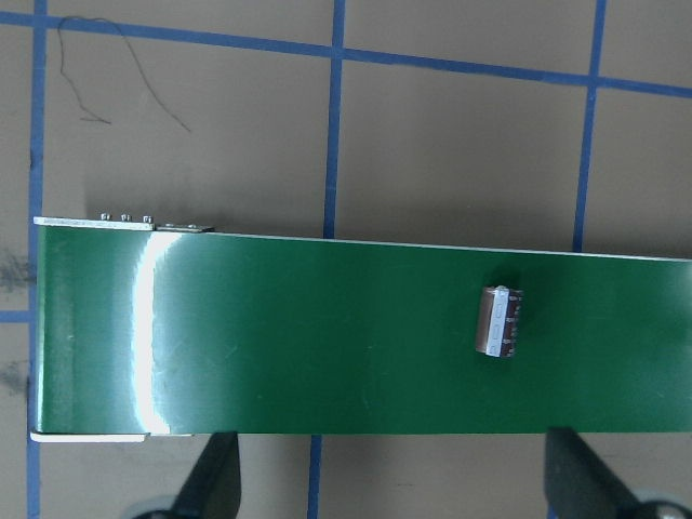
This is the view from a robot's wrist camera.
* **lens-to-pixel x=497, y=155 distance:** 0.467 metres.
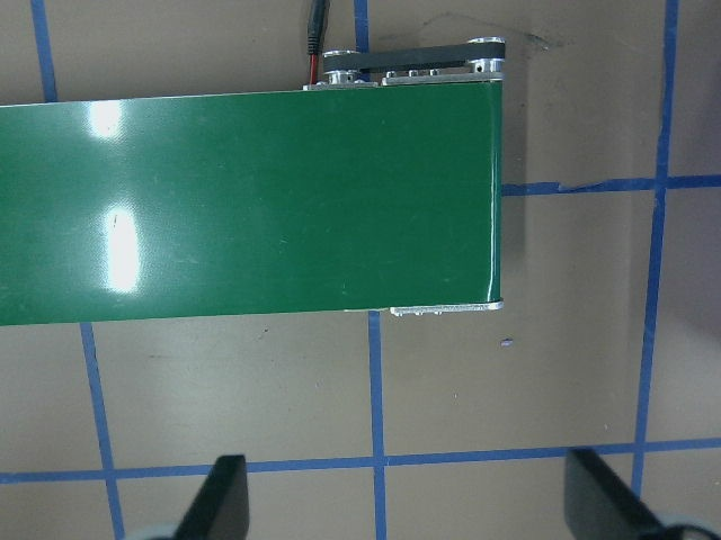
* **lens-to-pixel x=637, y=324 distance:** 0.453 metres.
